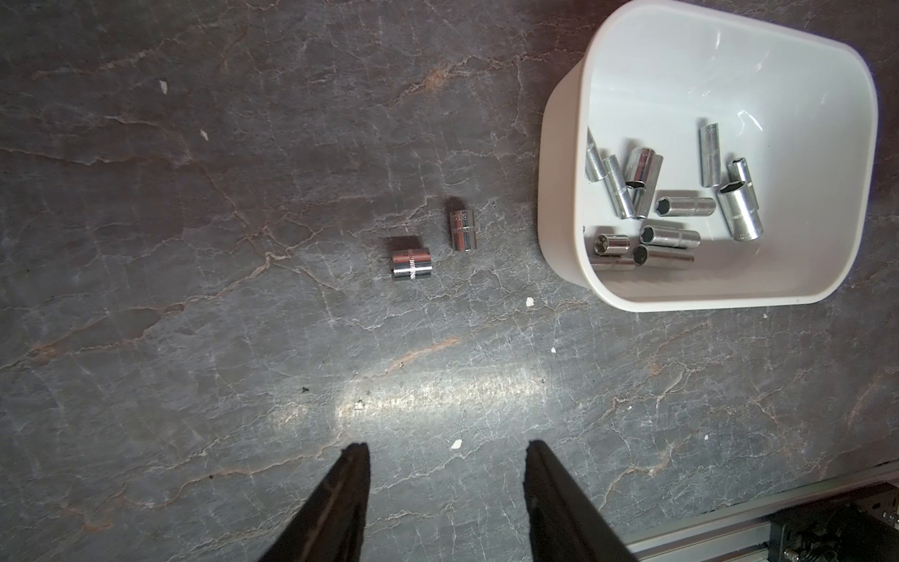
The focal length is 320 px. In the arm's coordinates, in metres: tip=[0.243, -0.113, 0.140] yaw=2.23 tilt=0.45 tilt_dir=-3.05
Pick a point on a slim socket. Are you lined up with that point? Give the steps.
Slim socket: at (651, 256)
Going straight down, the gripper lands at: (399, 338)
Error right in the picture ~ 0.197 m
Error up in the picture ~ 0.052 m
Picture right, in the arm's axes = (cos(yaw), sin(yaw)) = (cos(2.23), sin(2.23)) = (-0.612, 0.790)
Picture up, in the arm's axes = (-sin(yaw), cos(yaw)) = (-0.790, -0.612)
Move = error right * picture right + error up * picture up = 0.197 * (-0.612, 0.790) + 0.052 * (-0.790, -0.612) = (-0.162, 0.124) m
New position = tip + move = (0.243, -0.113) + (-0.162, 0.124) = (0.081, 0.011) m
Length of the move = sqrt((-0.162)**2 + 0.124**2) = 0.204 m
Lined up (within 0.02 m)? 0.204 >= 0.02, so no
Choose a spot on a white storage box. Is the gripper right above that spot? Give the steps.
White storage box: at (679, 65)
Going straight down, the gripper lands at: (399, 338)
Error right in the picture ~ 0.199 m
Error up in the picture ~ 0.180 m
Picture right, in the arm's axes = (cos(yaw), sin(yaw)) = (cos(2.23), sin(2.23)) = (-0.612, 0.790)
Picture up, in the arm's axes = (-sin(yaw), cos(yaw)) = (-0.790, -0.612)
Move = error right * picture right + error up * picture up = 0.199 * (-0.612, 0.790) + 0.180 * (-0.790, -0.612) = (-0.264, 0.047) m
New position = tip + move = (0.243, -0.113) + (-0.264, 0.047) = (-0.021, -0.066) m
Length of the move = sqrt((-0.264)**2 + 0.047**2) = 0.268 m
Lined up (within 0.02 m)? 0.268 >= 0.02, so no
